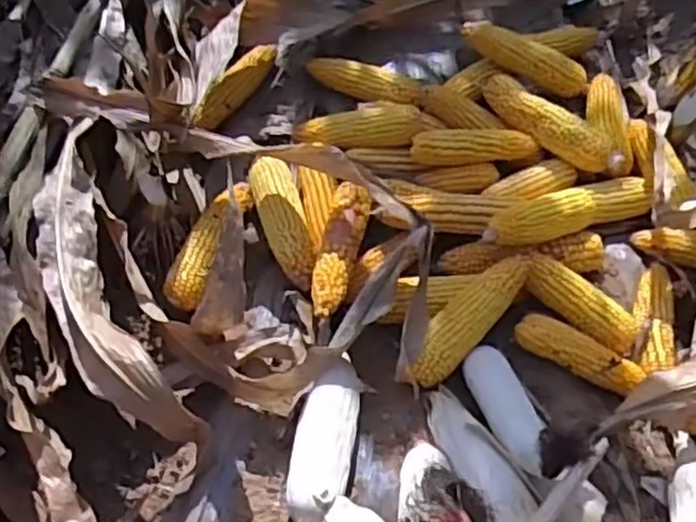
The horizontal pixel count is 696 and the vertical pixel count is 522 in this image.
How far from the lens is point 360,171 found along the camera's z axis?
82.4 centimetres

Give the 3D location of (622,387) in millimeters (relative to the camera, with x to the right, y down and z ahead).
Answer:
(295, 136, 784)

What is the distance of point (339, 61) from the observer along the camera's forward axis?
3.490ft

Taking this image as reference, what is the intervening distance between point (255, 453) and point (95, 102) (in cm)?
47.4

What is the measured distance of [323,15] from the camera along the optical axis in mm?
1114

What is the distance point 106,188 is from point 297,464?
0.43 metres

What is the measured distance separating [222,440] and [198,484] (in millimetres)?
50

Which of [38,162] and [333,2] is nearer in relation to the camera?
[38,162]

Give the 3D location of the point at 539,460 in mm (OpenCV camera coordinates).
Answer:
(178, 186, 676)

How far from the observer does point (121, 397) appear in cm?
72.4

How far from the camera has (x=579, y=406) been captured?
31.52 inches

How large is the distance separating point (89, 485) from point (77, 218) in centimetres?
29.9

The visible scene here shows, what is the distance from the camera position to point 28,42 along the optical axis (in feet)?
3.10

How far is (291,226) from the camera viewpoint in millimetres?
876

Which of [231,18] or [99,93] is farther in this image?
[231,18]

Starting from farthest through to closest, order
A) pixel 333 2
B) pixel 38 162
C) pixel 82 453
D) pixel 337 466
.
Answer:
pixel 333 2 → pixel 38 162 → pixel 82 453 → pixel 337 466

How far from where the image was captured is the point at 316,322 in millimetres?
822

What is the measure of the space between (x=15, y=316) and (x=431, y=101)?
60.1cm

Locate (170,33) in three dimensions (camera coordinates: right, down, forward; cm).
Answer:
(-25.1, -32.1, 100.5)

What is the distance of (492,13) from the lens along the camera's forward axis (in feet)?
3.88

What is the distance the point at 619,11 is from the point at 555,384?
0.66m

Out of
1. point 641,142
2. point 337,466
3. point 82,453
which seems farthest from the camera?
point 641,142

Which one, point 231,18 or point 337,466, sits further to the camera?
point 231,18
